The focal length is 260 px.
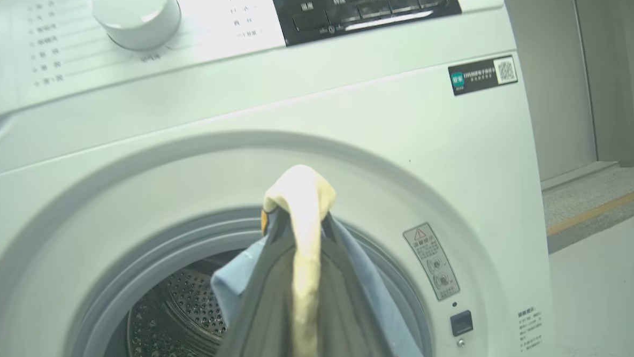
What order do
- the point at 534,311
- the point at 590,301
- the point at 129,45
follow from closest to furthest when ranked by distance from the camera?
the point at 129,45 < the point at 534,311 < the point at 590,301

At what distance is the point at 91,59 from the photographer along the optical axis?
0.176 metres

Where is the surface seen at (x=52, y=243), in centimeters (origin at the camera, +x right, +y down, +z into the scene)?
(-18.8, 4.6, 17.8)

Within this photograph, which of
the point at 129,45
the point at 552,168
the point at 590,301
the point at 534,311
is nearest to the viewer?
the point at 129,45

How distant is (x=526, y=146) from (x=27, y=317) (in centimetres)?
42.4

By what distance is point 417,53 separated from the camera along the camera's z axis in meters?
0.210

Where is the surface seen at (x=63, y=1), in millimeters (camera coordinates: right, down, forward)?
(-175, -123, 167)

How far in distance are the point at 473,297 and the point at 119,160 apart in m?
0.327

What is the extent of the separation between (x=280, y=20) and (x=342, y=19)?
4.8 centimetres

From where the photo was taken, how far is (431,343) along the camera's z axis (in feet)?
0.840

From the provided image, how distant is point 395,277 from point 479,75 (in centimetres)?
18.8

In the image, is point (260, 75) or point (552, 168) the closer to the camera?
point (260, 75)

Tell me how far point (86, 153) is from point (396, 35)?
241 millimetres

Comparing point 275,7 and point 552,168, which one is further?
point 552,168

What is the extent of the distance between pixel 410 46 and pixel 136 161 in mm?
225

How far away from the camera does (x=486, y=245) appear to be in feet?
0.768

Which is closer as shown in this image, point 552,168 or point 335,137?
point 335,137

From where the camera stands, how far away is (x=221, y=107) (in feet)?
0.609

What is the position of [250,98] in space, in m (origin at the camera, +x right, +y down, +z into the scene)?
(-0.048, -0.058, 0.189)

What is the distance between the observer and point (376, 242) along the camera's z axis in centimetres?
23.0

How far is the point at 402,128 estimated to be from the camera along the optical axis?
20.9cm

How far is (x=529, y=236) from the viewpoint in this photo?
9.65 inches

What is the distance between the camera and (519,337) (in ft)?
0.834
